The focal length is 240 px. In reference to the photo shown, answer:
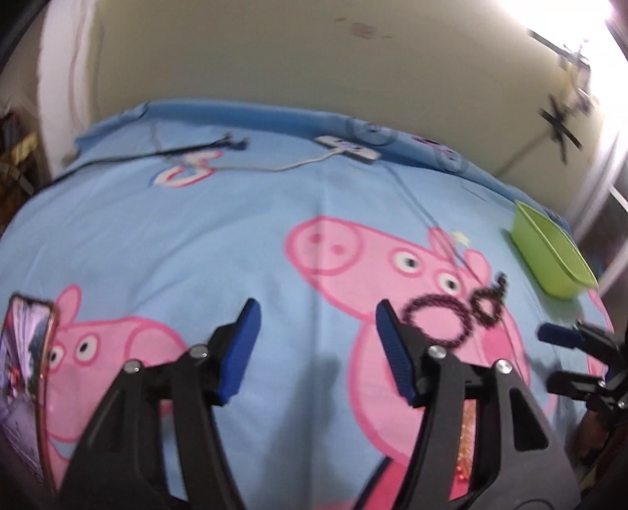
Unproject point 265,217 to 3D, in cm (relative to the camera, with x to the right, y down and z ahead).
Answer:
(-4.3, -2.7, 20.2)

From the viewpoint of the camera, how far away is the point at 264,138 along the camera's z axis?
0.327m

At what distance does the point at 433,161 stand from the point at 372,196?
200 mm

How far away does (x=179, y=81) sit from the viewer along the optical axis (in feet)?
0.986

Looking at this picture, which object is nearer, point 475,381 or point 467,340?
point 475,381

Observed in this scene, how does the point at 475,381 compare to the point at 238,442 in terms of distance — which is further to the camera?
the point at 238,442

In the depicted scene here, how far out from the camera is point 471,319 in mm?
164

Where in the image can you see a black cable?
(196, 147)

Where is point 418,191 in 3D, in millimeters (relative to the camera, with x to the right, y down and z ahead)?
(141, -78, 308)

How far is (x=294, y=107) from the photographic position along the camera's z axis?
0.353 meters

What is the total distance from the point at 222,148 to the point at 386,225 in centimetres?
23.3

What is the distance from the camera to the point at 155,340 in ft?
0.354

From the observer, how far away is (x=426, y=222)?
255 millimetres

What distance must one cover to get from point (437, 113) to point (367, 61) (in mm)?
153

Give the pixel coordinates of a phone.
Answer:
(28, 353)

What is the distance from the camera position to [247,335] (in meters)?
0.097

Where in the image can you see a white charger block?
(347,147)

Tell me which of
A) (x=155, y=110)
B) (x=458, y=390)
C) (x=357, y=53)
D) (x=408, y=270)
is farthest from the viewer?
(x=155, y=110)

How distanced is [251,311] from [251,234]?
3.55 inches

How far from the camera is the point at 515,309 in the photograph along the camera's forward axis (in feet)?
0.598
